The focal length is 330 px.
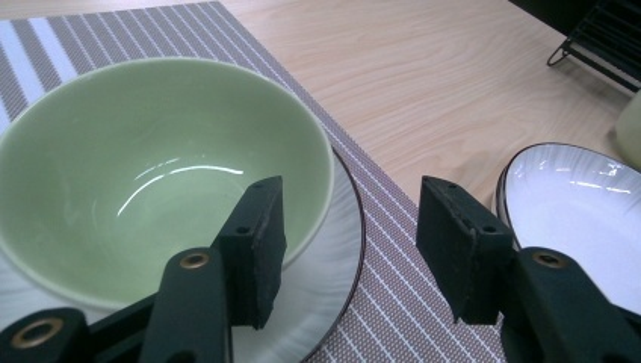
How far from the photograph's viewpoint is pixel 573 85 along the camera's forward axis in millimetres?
424

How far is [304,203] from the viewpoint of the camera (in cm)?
15.0

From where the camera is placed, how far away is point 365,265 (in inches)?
7.87

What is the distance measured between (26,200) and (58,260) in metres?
0.025

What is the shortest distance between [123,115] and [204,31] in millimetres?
189

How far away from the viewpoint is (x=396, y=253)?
211 mm

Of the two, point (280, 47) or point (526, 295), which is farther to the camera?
point (280, 47)

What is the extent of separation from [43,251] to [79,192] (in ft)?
0.128

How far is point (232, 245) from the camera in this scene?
0.071 metres

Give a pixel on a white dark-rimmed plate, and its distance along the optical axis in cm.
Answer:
[337,285], 16.1 cm

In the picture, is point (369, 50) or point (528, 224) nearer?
point (528, 224)

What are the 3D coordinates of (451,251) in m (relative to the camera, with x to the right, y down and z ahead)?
(0.033, 0.018, 0.082)

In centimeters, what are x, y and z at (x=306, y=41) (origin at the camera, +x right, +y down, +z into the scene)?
(-1.6, -14.4, 33.7)

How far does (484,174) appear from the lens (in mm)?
277

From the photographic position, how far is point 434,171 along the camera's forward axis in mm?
265

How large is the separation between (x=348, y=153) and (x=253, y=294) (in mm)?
190

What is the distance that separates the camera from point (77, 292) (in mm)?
96

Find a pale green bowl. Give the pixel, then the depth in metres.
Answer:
(151,165), 0.174 metres

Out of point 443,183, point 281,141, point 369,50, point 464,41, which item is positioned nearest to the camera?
point 443,183
